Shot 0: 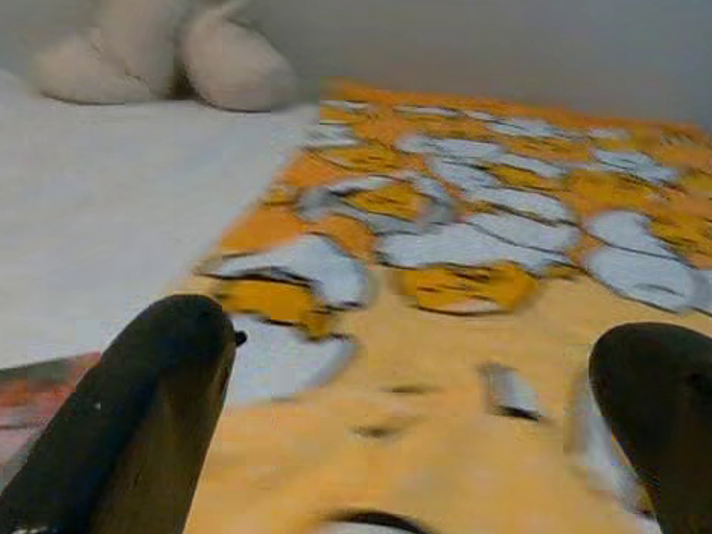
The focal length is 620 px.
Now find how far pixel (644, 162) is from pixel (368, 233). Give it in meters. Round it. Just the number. 0.59
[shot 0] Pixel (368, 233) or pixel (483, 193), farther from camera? pixel (483, 193)
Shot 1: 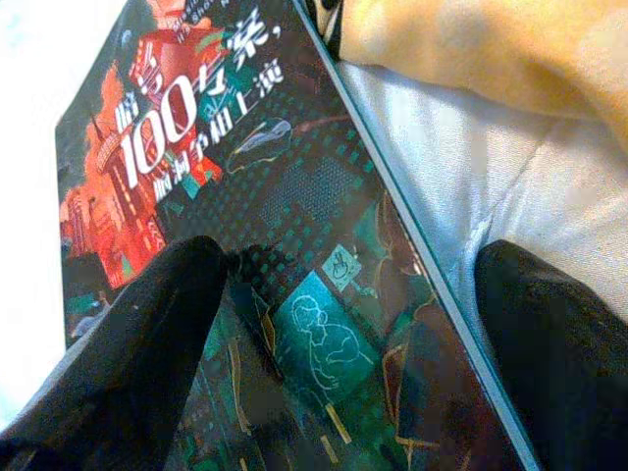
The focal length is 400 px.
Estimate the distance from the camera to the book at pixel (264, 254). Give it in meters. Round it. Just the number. 0.10
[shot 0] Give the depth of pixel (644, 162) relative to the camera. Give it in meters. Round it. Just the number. 0.98
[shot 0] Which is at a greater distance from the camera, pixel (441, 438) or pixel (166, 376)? pixel (441, 438)
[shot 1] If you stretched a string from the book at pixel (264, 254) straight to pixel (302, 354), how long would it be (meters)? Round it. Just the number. 0.03
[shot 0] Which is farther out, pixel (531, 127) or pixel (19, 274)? pixel (531, 127)
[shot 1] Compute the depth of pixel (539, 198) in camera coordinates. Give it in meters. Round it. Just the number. 0.09
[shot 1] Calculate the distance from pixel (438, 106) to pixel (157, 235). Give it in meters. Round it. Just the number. 0.09
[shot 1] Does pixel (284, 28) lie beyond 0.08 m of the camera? Yes.
